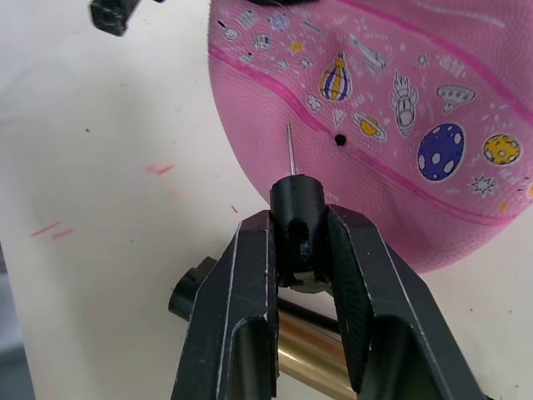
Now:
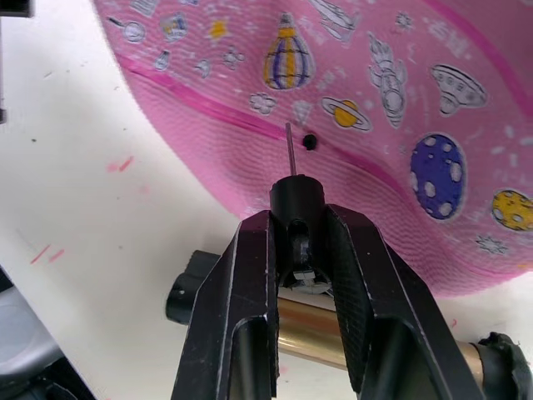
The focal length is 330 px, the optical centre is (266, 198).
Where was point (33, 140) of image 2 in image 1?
[87, 130]
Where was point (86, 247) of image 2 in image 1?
[96, 234]
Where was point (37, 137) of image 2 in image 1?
[91, 129]
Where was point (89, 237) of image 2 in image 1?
[104, 224]
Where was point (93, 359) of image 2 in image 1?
[54, 352]
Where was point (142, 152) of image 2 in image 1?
[183, 164]
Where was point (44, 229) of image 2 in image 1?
[61, 208]
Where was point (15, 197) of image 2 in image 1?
[45, 173]
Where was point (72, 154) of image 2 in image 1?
[117, 150]
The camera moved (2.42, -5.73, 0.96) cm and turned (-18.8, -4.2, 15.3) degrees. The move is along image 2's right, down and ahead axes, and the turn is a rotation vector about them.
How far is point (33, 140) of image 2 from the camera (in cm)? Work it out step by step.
Same point in image 1: (87, 130)
Lens distortion: small
Corrected for the turn = (87, 130) rotated by (18.8, 4.2, -15.3) degrees = (74, 64)
Parallax in y = 64 - 140 = -76 px
Pixels from centre = 64 - 198 = -134 px
Depth = (focal length · move down - pixels from centre · move ahead) / parallax = (330 · (-5.73) - (-134) · 0.96) / (-76) = (-1890.9 - (-128.64)) / (-76) = -1762.26 / (-76) = 23.2 cm
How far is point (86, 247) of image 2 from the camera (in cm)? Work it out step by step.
Same point in image 1: (96, 234)
Lens distortion: small
Corrected for the turn = (96, 234) rotated by (18.8, 4.2, -15.3) degrees = (127, 166)
Parallax in y = 166 - 247 = -81 px
Pixels from centre = 166 - 198 = -32 px
Depth = (focal length · move down - pixels from centre · move ahead) / parallax = (330 · (-5.73) - (-32) · 0.96) / (-81) = (-1890.9 - (-30.72)) / (-81) = -1860.18 / (-81) = 23.0 cm
